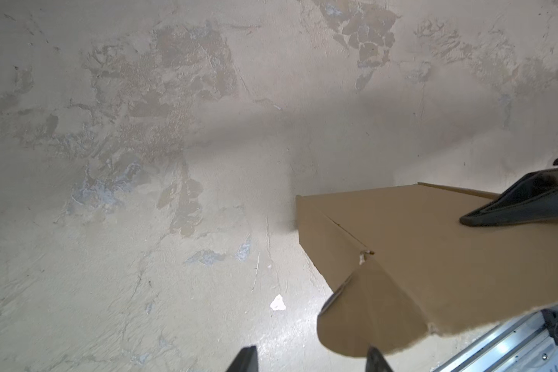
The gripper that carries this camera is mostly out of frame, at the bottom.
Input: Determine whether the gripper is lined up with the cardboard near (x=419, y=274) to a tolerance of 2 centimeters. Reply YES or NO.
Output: NO.
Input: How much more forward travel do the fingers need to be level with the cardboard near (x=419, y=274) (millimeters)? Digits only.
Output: 30
